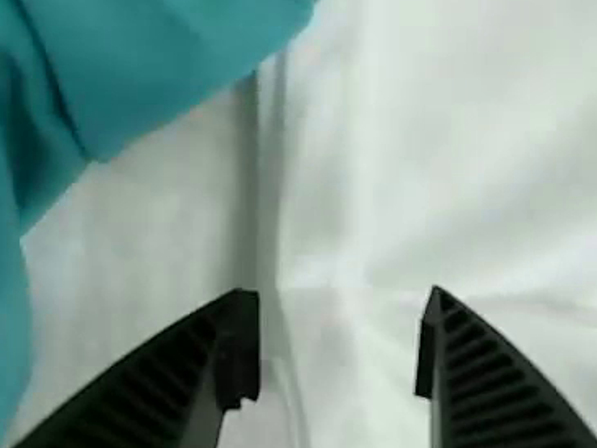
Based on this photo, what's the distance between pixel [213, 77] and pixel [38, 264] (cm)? 7.0cm
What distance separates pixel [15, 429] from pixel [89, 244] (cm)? 5.0cm
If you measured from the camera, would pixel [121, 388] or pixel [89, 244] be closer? Pixel [121, 388]
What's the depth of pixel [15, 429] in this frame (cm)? 17.3cm
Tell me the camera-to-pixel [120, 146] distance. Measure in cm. 12.4cm
